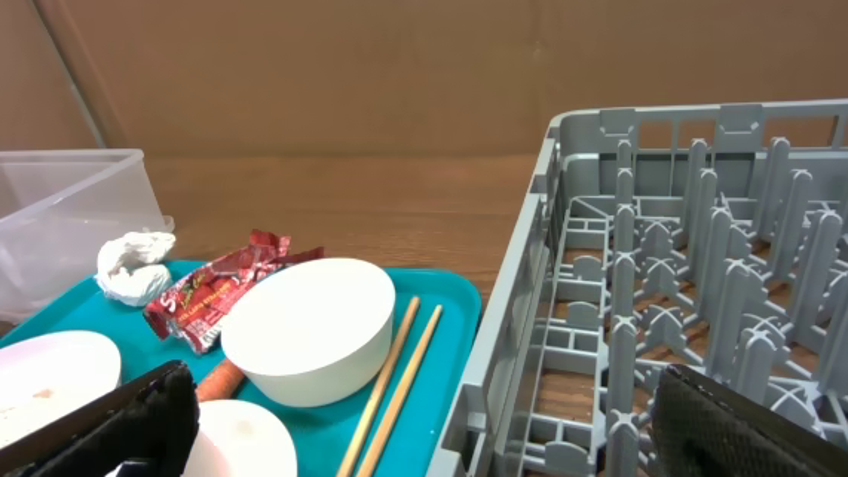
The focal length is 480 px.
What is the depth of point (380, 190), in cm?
60.5
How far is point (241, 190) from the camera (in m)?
0.679
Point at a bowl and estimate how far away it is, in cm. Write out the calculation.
Position in the image: (306, 327)
Endpoints: (257, 387), (376, 268)
Apparent span = √((376 - 257)² + (387 - 268)²) = 168 px
Physical span ≈ 11.2 cm
Distance = focal length · physical span / apparent span = 480 · 11.2 / 168 = 32.0 cm
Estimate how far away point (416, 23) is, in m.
0.599
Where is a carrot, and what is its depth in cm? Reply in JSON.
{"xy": [222, 382], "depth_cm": 32.3}
